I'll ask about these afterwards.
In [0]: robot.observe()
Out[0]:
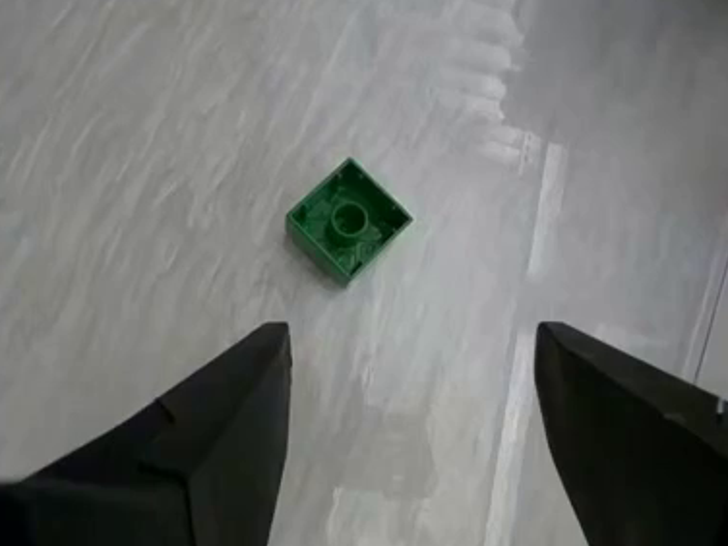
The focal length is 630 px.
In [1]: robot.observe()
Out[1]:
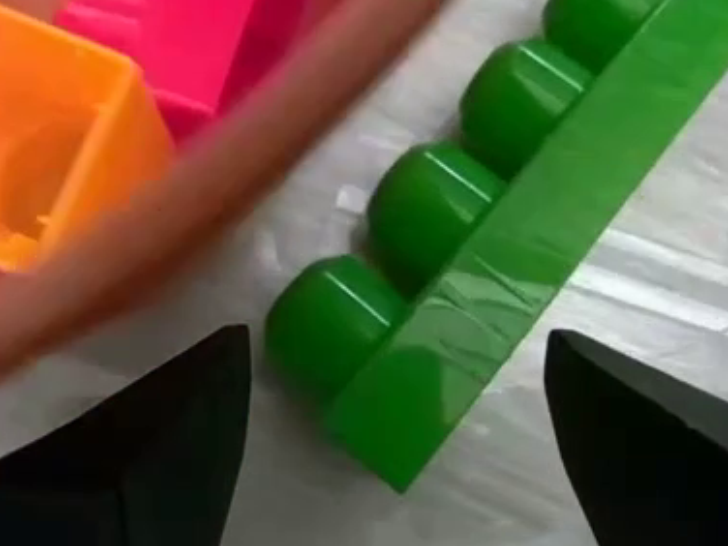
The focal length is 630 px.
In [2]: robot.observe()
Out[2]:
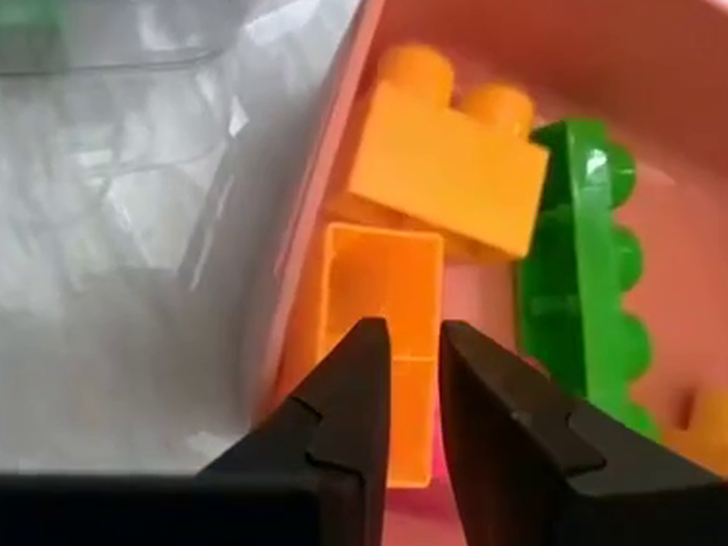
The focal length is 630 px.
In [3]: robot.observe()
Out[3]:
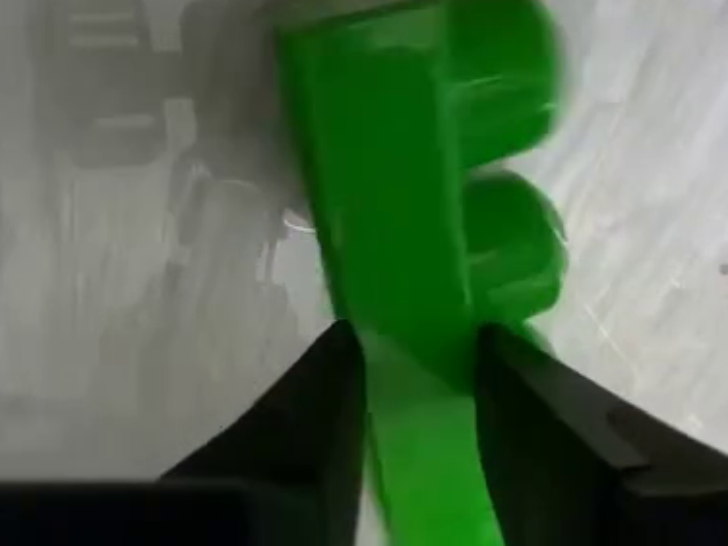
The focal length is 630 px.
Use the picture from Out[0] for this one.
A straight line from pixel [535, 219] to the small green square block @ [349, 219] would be 7.7 cm long.
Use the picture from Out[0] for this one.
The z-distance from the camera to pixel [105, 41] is 23.8 cm.
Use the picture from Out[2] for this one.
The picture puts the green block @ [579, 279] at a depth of 20.9 cm.
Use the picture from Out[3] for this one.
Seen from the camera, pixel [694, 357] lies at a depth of 15.3 cm.
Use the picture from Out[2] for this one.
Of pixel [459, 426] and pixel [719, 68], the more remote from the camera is pixel [719, 68].
